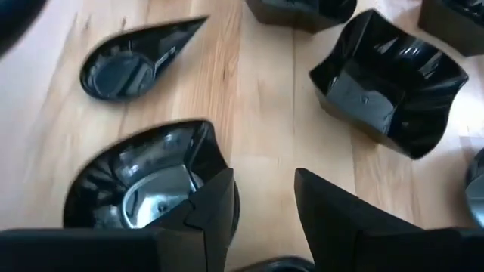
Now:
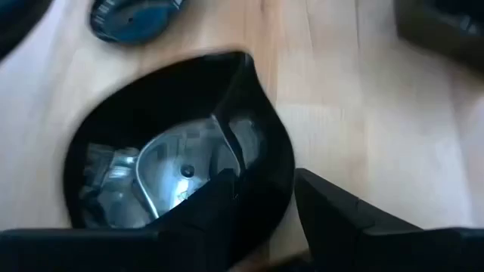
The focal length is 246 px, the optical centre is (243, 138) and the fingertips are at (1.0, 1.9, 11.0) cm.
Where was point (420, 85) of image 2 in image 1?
[332, 143]
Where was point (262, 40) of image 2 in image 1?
[223, 102]
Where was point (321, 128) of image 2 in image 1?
[262, 174]
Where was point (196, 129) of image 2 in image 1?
[169, 174]
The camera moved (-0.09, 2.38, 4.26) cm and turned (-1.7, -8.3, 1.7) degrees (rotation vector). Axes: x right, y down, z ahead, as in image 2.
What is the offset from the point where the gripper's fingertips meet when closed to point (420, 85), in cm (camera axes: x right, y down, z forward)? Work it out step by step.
Match in image 1: (332, 143)
Lens distortion: small
With the camera's turn undone = (332, 143) rotated by (1.7, 8.3, -1.7) degrees = (375, 132)
Shift in y = 132 − 85 = 47 px
Pixels from centre = 132 − 138 = -6 px
Depth = (focal length × move down − pixels from centre × move ahead) / shift = (246 × 2.38 − (-6) × 4.26) / 47 = (585.48 − (-25.56)) / 47 = 611.04 / 47 = 13.0 cm
Right of the camera ≈ 9.5 cm
Down from the camera ≈ -2.9 cm
From the fingertips = (right, down, depth) − fingertips = (9.5, -2.9, 13.0) − (1.0, 1.9, 11.0) = (8.5, -4.8, 2.0) cm
Between the fingers? no
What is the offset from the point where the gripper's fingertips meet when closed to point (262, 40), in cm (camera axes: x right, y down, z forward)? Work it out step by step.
Match in image 1: (223, 102)
Lens distortion: small
With the camera's turn undone = (223, 102) rotated by (1.7, 8.3, -1.7) degrees = (258, 95)
Shift in y = 95 − 40 = 55 px
Pixels from centre = 95 − 138 = -43 px
Depth = (focal length × move down − pixels from centre × move ahead) / shift = (246 × 2.38 − (-43) × 4.26) / 55 = (585.48 − (-183.18)) / 55 = 768.66 / 55 = 14.0 cm
Right of the camera = (x − centre x) × depth / focal length = (262 − 243) × 14.0 / 246 = 1.1 cm
Down from the camera = (y − centre y) × depth / focal length = (40 − 138) × 14.0 / 246 = -5.6 cm
From the fingertips = (right, down, depth) − fingertips = (1.1, -5.6, 14.0) − (1.0, 1.9, 11.0) = (0.1, -7.5, 3.0) cm
Between the fingers? no
